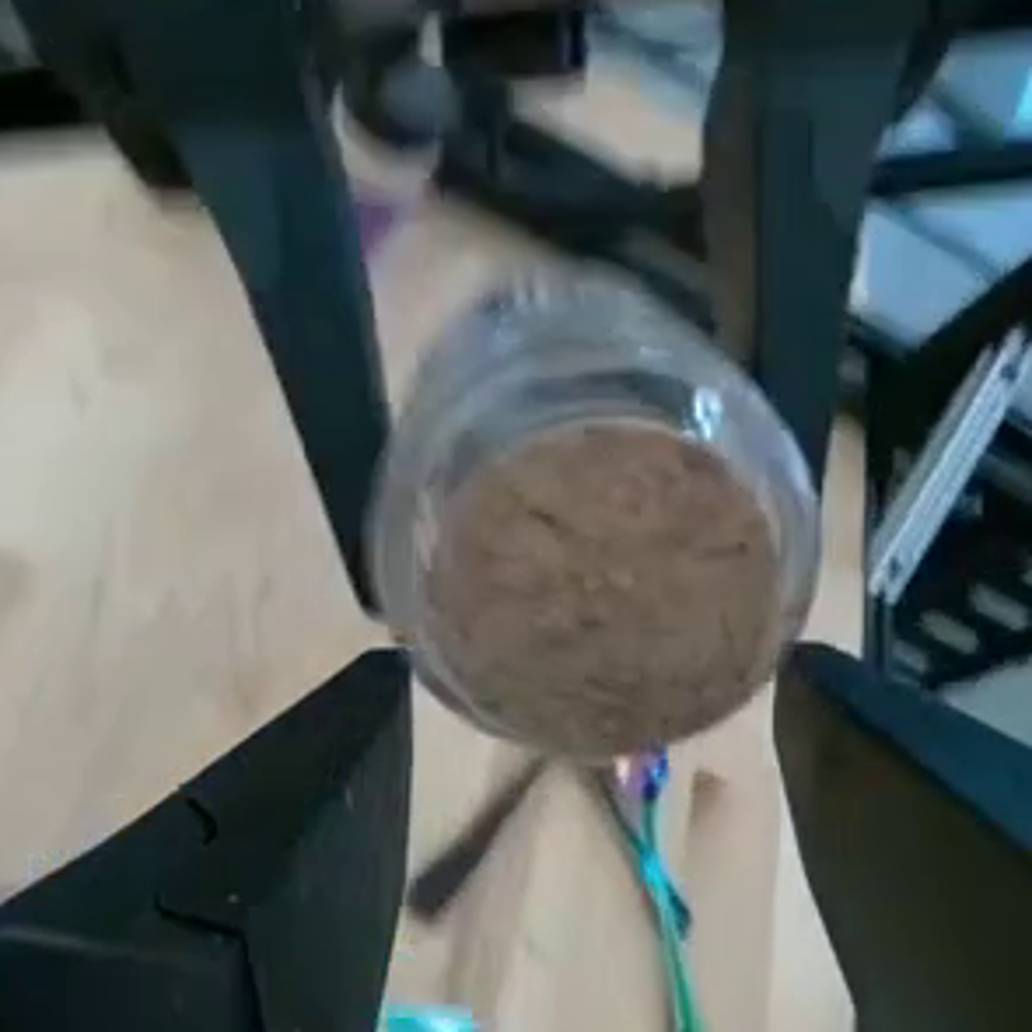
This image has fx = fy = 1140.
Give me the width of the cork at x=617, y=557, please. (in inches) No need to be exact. 1 in
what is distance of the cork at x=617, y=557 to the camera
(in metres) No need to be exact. 0.09 m
